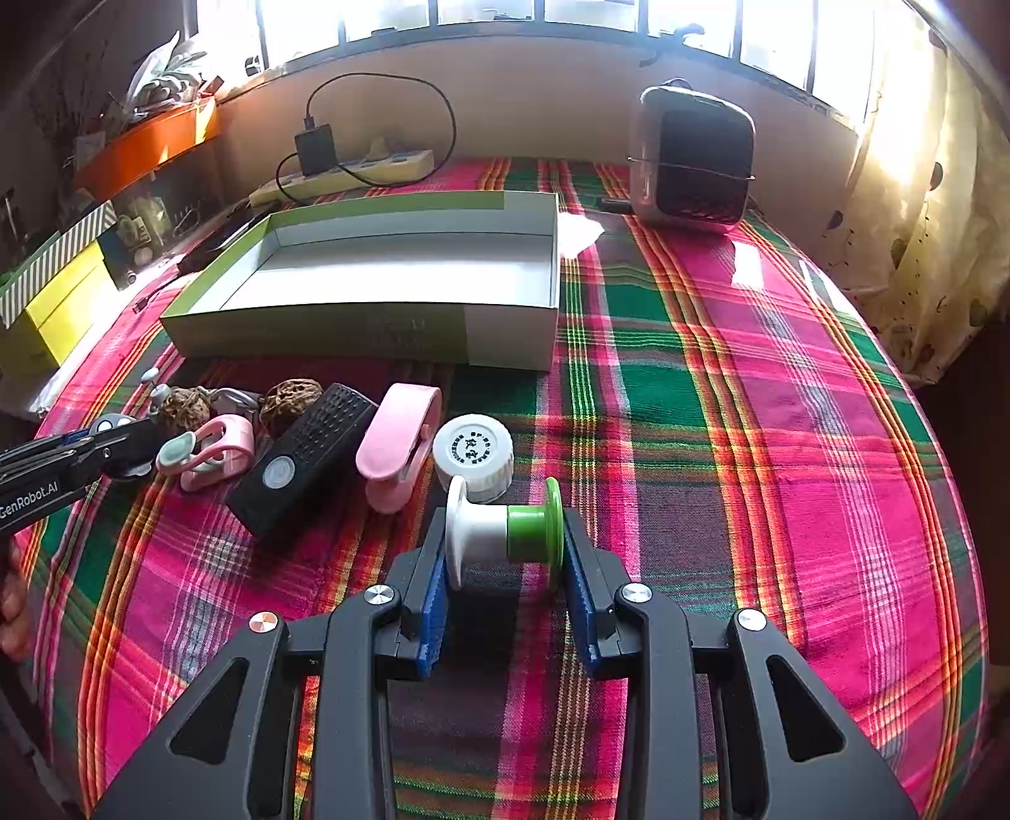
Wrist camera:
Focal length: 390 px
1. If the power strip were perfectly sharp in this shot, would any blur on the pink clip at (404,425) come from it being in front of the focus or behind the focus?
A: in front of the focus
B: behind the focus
A
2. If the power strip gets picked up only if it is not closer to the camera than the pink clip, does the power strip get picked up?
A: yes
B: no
A
